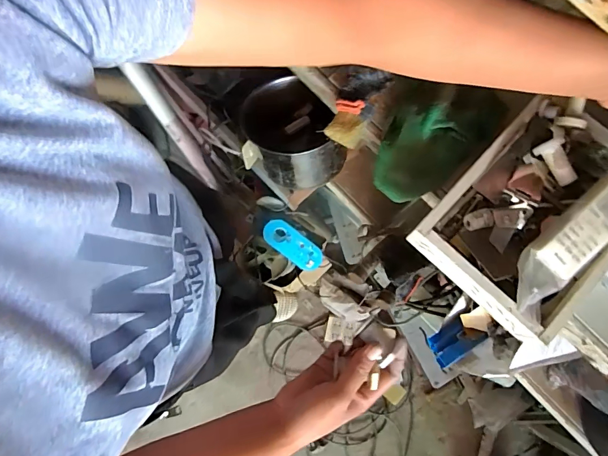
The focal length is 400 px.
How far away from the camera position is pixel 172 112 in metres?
1.188

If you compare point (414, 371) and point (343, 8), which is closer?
point (343, 8)

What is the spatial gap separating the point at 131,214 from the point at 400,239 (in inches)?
21.61

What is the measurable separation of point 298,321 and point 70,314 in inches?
45.99

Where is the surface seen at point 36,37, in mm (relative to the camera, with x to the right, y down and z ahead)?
(-103, -74, 165)

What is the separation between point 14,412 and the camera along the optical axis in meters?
0.195

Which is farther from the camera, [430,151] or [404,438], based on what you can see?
[404,438]

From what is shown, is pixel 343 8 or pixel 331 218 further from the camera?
pixel 331 218

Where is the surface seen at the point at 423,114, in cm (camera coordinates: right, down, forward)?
(14.6, -13.7, 46.5)

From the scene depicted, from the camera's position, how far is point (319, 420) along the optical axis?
372mm

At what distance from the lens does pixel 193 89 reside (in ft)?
2.853

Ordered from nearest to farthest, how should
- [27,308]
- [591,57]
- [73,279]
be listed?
[27,308] → [73,279] → [591,57]

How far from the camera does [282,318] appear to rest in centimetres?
136.4

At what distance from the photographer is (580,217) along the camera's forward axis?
377 mm

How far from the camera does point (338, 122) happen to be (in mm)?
495

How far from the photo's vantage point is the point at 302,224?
1188 millimetres

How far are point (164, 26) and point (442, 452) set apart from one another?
142.6 centimetres

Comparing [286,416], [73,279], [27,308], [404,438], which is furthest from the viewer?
[404,438]

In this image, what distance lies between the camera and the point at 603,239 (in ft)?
1.232

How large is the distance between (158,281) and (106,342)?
57 mm

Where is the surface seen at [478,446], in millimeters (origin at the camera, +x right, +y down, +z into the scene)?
(571, 710, 1237)

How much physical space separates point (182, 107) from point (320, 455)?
3.814ft

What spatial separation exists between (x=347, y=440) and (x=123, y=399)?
3.923 feet
